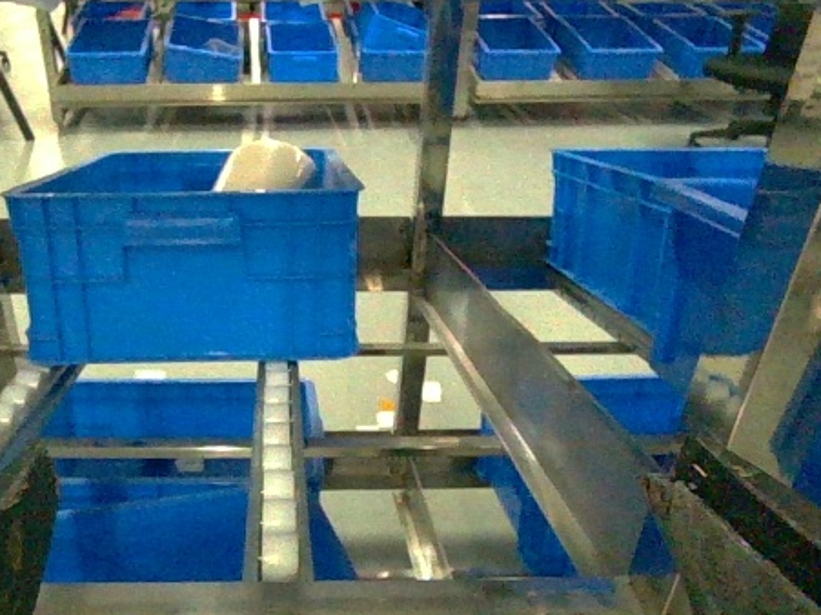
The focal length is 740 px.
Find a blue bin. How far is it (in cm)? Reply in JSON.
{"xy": [148, 264], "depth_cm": 65.4}
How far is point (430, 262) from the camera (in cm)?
101.0
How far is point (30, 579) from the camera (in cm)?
9.1
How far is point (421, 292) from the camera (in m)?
1.042
